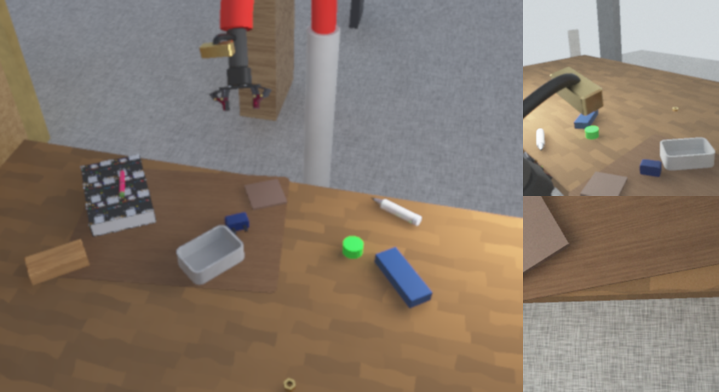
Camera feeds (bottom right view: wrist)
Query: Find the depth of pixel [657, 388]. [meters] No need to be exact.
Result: about 1.04 m
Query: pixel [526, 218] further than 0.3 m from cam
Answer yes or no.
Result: no
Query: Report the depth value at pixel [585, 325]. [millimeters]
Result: about 1113 mm
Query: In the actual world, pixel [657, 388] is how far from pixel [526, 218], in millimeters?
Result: about 896 mm
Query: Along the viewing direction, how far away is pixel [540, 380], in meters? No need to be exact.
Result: about 1.09 m
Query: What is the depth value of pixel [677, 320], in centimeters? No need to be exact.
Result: about 108 cm
